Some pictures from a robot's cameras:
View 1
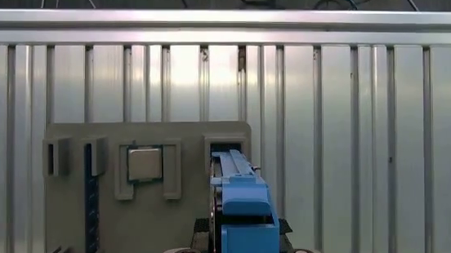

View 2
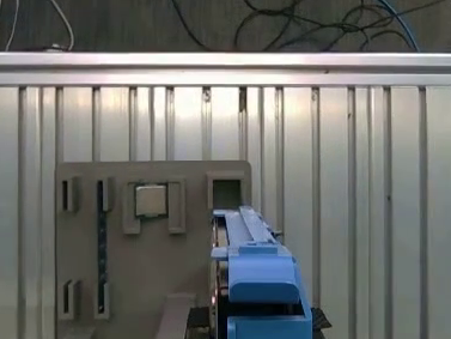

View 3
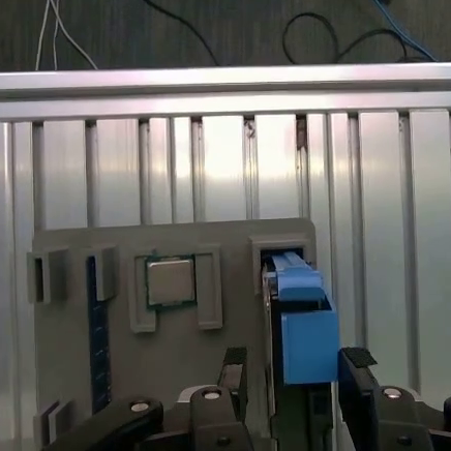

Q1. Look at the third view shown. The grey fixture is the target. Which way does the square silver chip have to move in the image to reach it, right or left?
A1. left

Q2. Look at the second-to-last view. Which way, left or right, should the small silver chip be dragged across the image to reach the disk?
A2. right

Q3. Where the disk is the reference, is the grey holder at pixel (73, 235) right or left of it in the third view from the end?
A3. left

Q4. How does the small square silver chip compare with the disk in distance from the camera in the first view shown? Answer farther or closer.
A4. farther

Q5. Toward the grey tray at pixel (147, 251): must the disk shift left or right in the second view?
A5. left

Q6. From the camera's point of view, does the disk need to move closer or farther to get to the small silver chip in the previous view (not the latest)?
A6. farther

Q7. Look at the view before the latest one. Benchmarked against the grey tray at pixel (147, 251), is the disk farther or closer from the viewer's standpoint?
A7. closer

